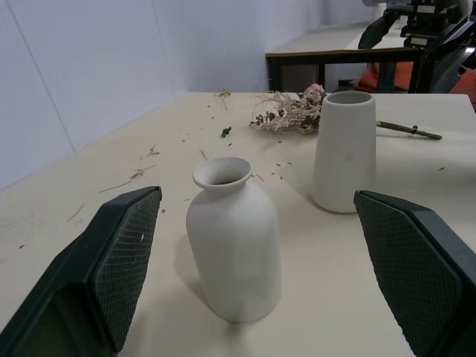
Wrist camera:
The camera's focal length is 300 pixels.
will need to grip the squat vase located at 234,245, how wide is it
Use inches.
2.6 inches.
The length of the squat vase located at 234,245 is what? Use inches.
5.5 inches.
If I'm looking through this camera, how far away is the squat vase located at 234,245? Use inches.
8.2 inches.
